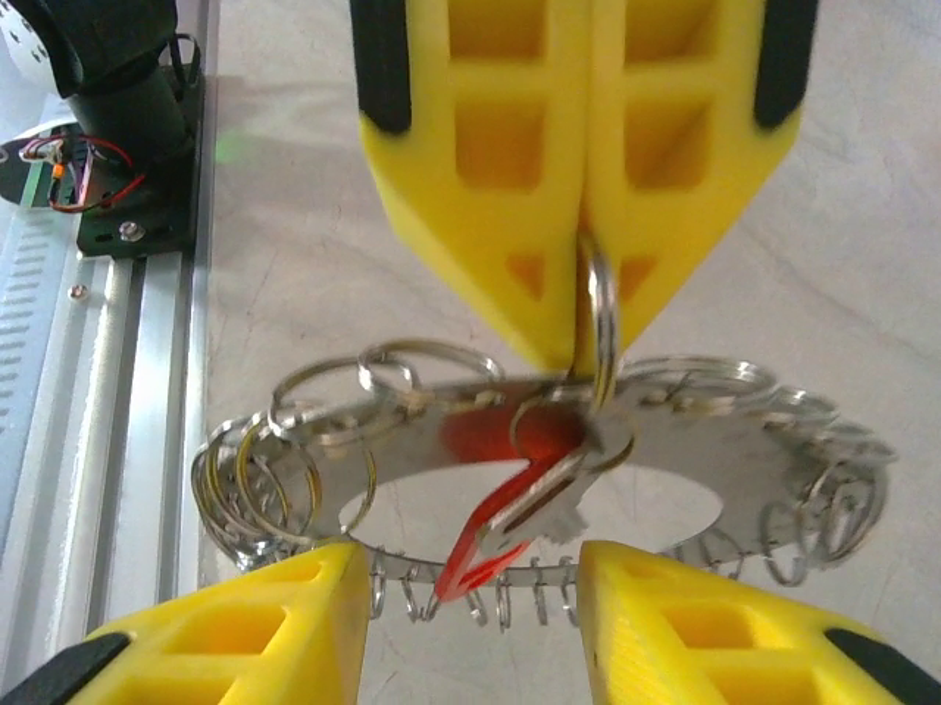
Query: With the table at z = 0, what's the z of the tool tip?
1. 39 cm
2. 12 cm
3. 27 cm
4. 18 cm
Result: 4
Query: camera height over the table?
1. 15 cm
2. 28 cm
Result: 2
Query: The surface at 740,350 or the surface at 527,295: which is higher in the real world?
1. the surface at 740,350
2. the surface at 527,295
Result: 2
